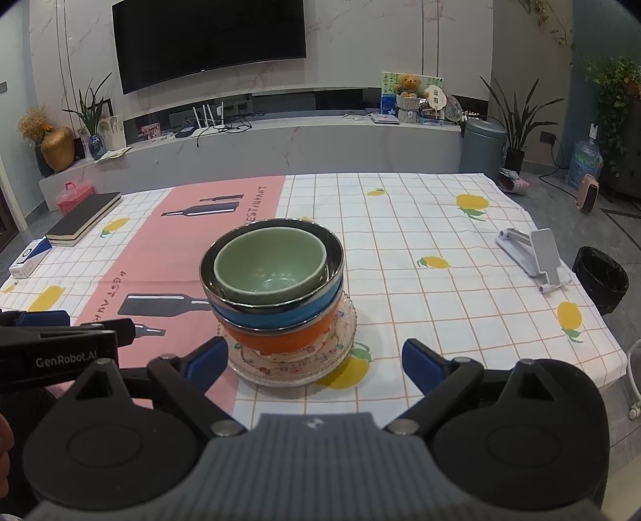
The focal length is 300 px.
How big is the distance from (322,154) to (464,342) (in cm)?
147.8

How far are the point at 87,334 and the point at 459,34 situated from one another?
6.791 ft

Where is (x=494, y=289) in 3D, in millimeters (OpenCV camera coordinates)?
(222, 25, 327)

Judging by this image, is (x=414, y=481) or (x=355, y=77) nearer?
(x=414, y=481)

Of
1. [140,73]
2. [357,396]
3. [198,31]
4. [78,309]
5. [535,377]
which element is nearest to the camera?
[535,377]

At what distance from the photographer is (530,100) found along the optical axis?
1326 mm

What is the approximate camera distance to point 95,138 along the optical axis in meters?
1.495

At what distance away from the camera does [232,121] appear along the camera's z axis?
1.613 meters

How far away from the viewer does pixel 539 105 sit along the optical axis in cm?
133.6

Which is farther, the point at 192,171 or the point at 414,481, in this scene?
the point at 192,171

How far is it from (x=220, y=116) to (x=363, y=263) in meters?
1.645

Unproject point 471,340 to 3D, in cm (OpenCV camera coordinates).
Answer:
(16.0, 7.3, 27.3)

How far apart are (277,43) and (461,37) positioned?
1.097 metres

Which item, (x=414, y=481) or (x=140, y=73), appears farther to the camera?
(x=140, y=73)

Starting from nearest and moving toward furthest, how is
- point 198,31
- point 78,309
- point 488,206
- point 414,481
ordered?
1. point 414,481
2. point 78,309
3. point 488,206
4. point 198,31

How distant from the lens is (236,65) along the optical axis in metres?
1.361

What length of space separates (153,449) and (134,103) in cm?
223.4

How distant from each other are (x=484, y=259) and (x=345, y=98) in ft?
5.309

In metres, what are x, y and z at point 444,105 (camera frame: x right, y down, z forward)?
(0.759, -0.977, 1.468)

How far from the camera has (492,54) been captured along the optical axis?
1.268m

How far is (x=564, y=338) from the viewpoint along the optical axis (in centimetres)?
25.4

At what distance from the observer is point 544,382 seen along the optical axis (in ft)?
0.209

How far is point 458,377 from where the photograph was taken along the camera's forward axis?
76 mm
